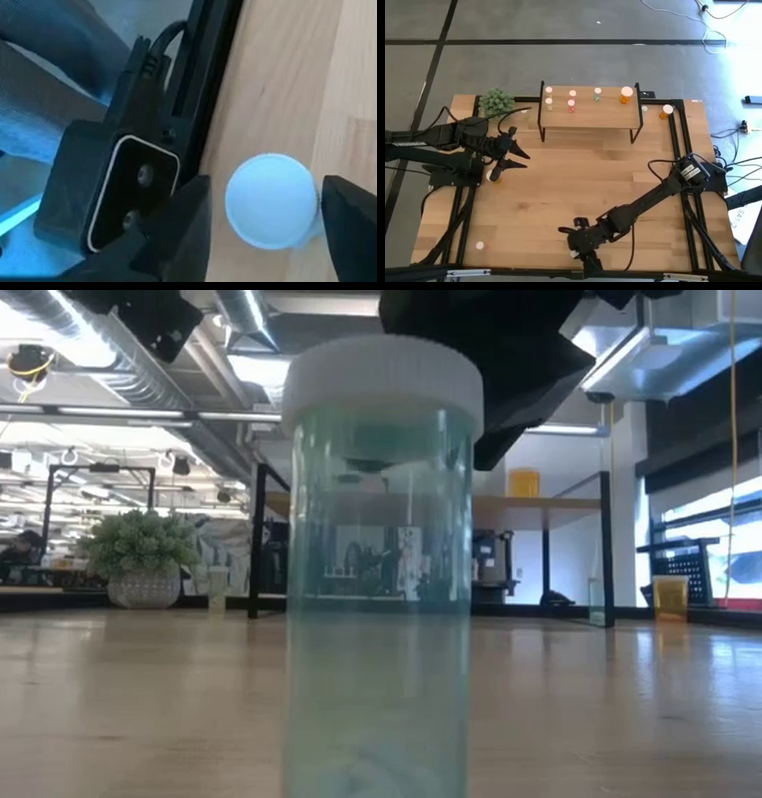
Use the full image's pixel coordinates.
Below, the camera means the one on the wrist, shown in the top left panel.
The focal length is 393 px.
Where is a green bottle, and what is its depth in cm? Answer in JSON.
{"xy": [272, 200], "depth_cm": 10.5}
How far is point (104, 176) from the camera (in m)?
0.131
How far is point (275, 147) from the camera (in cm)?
17.2
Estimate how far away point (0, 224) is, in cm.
91.9
